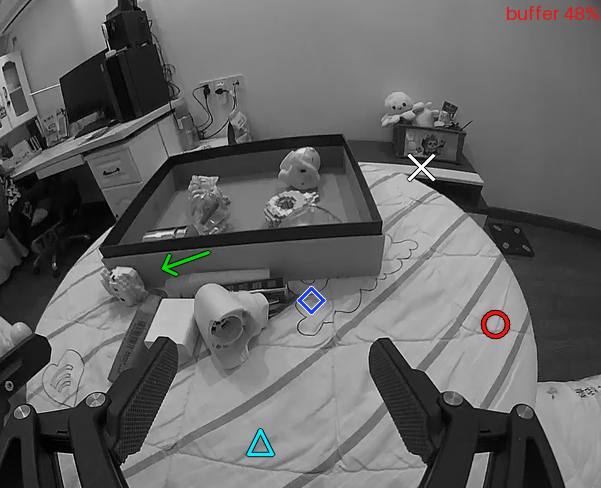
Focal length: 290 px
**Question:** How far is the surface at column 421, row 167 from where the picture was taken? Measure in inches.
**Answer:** 43.8 inches.

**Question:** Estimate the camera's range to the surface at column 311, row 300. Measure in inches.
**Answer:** 9.7 inches.

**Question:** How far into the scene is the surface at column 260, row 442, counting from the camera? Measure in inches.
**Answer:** 6.0 inches.

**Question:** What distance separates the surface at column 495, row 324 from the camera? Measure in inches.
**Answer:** 7.9 inches.

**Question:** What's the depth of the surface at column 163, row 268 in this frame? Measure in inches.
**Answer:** 10.0 inches.

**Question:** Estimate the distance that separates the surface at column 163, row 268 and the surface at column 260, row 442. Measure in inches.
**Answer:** 7.2 inches.

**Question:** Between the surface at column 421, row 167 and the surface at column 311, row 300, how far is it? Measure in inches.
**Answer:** 42.3 inches.

